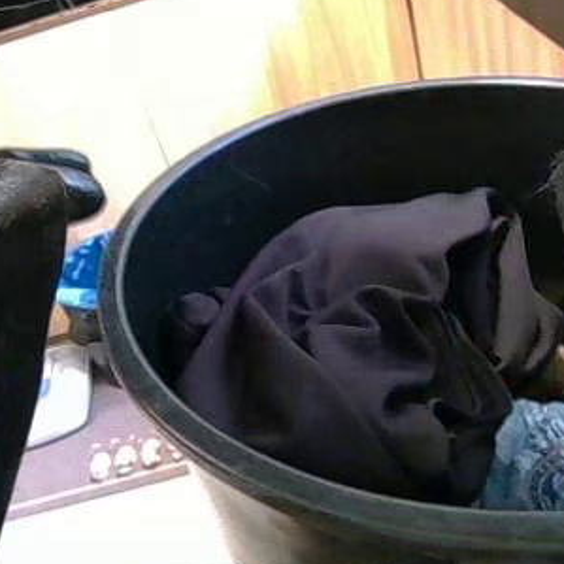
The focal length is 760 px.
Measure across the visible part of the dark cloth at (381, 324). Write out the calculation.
True size ~ 14.1 cm
Endpoints: (255, 259), (510, 391)
Size in pixels = sqrt((510 - 255)**2 + (391 - 259)**2) = 287 px
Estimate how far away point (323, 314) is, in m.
0.354
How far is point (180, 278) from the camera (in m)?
0.398
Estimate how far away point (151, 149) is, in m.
1.433
